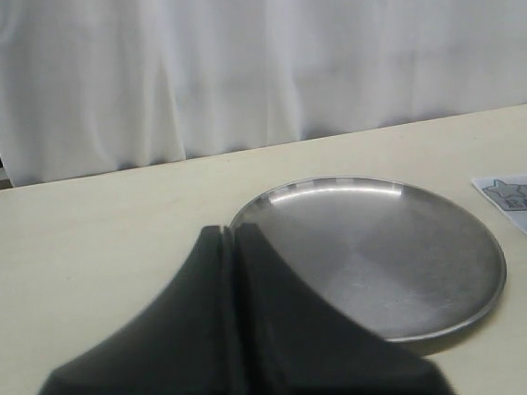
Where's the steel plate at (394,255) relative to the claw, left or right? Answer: Right
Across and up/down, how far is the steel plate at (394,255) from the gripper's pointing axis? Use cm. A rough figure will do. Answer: Right by 15 centimetres, down by 17 centimetres
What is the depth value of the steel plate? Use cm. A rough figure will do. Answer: Roughly 43 centimetres
